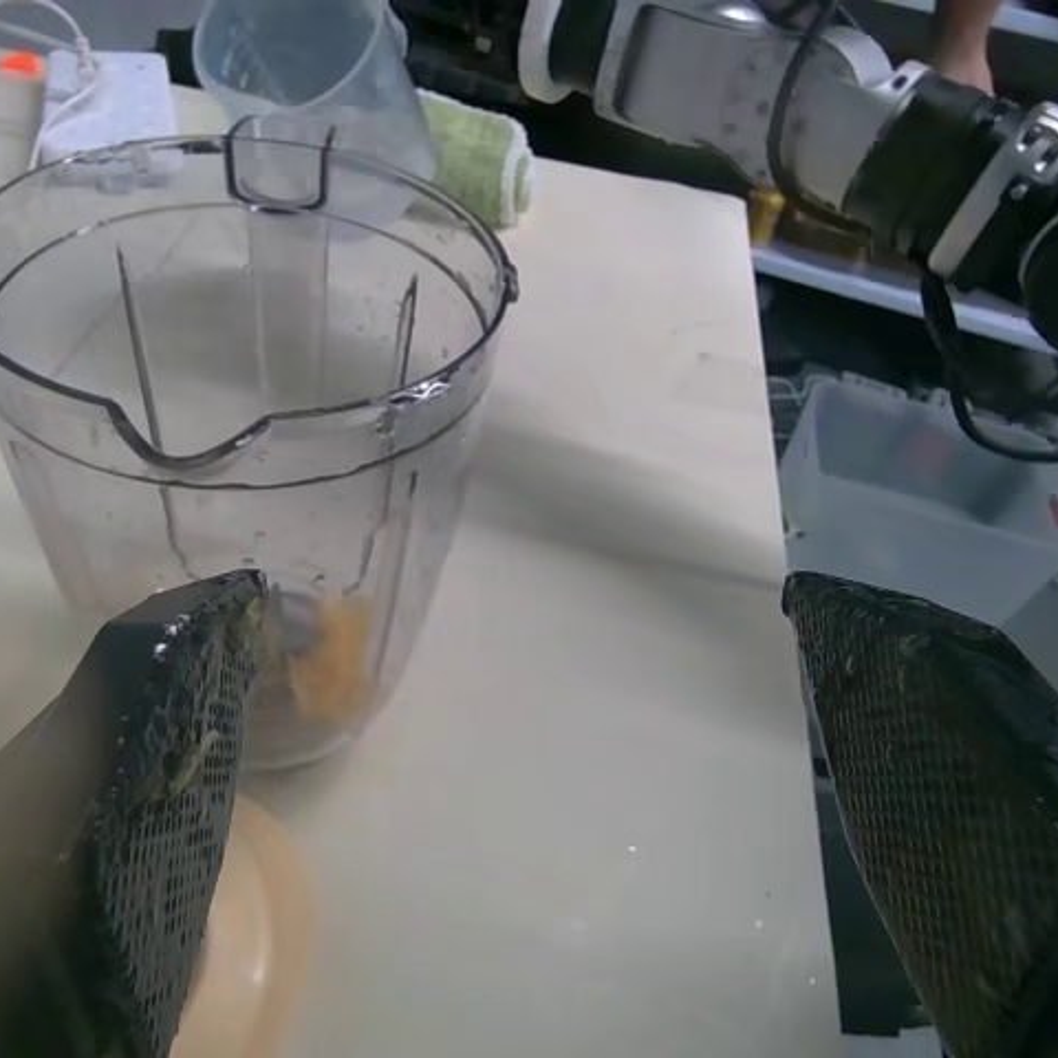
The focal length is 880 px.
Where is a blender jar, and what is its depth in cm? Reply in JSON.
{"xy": [234, 373], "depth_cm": 28.9}
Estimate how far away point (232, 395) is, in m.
0.29
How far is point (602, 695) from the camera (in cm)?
34.2
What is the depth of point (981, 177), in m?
0.30
